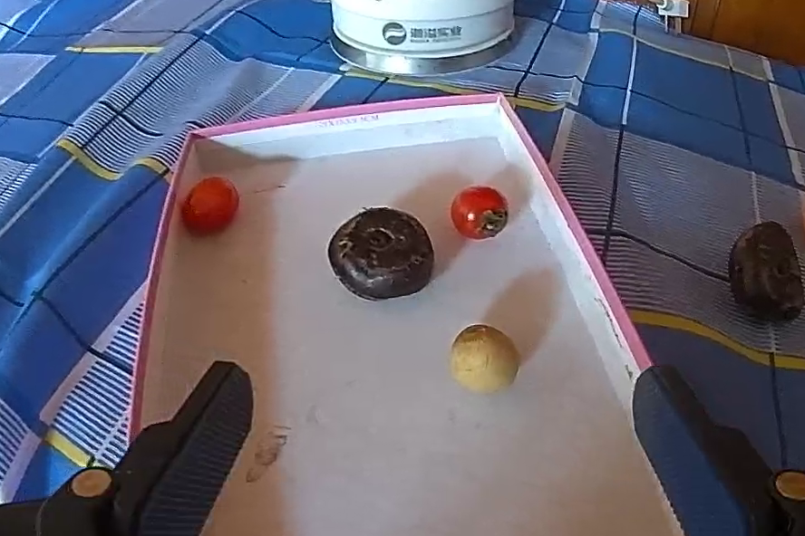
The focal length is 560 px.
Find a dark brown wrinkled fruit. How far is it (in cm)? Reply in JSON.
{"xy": [379, 255], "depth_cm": 23.6}
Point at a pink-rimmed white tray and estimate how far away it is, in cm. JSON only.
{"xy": [565, 207], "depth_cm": 25.2}
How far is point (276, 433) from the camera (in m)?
0.196
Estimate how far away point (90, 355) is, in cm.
21.8
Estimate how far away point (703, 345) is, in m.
0.224
